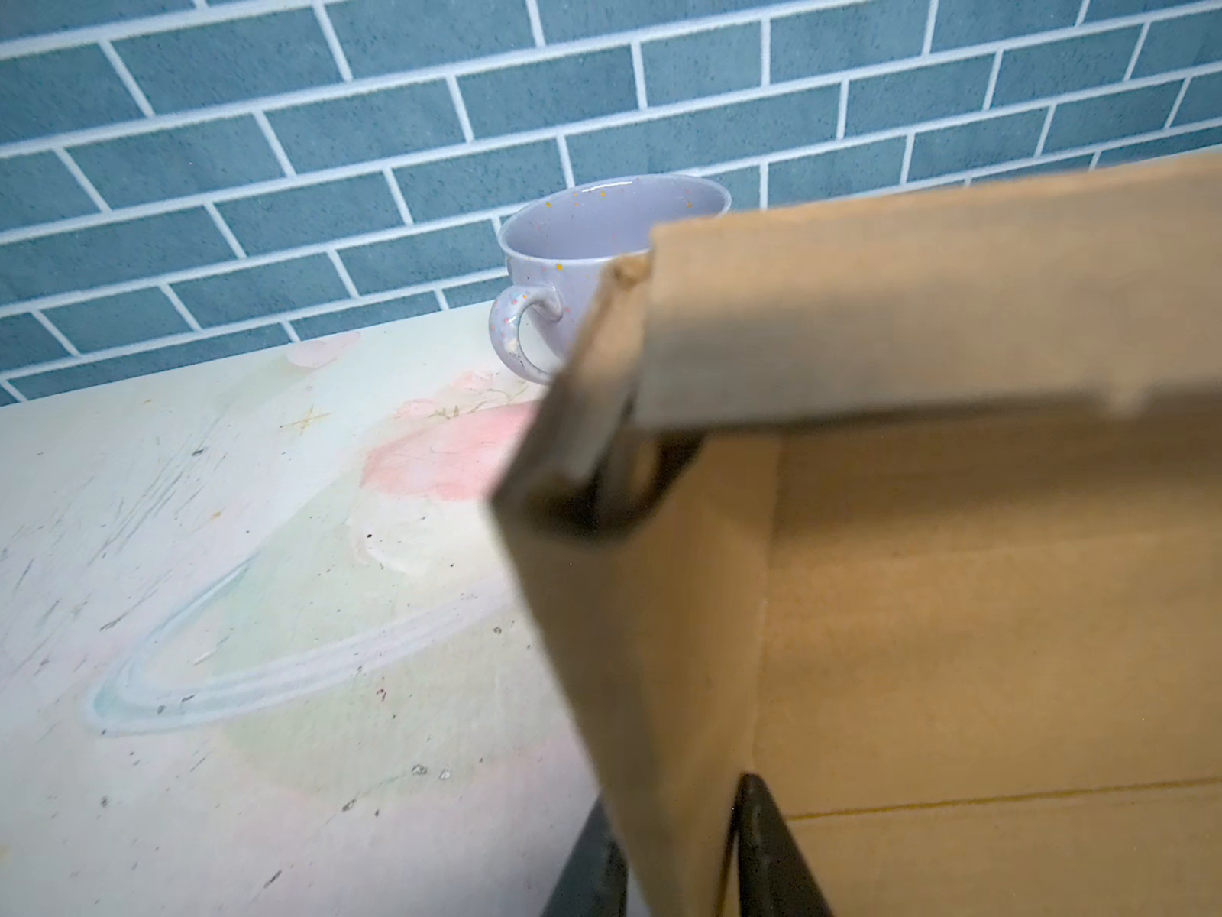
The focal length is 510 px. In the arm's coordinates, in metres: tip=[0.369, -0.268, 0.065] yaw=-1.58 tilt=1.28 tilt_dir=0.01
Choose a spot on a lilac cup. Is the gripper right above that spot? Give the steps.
Lilac cup: at (599, 231)
Going straight down, the gripper lands at: (689, 886)
Offset right in the picture ≈ -0.044 m
Offset up in the picture ≈ 0.300 m
Picture right, in the arm's axes = (cos(yaw), sin(yaw)) = (cos(-1.58), sin(-1.58)) = (-0.009, -1.000)
Picture up, in the arm's axes = (-sin(yaw), cos(yaw)) = (1.000, -0.009)
Move = offset right · picture right + offset up · picture up = -0.044 · (-0.009, -1.000) + 0.300 · (1.000, -0.009) = (0.300, 0.041) m
New position = tip + move = (0.369, -0.268) + (0.300, 0.041) = (0.669, -0.227) m
Distance to move = √(0.300² + 0.041²) = 0.303 m
Lined up (within 0.02 m)? 0.303 ≥ 0.02, so no
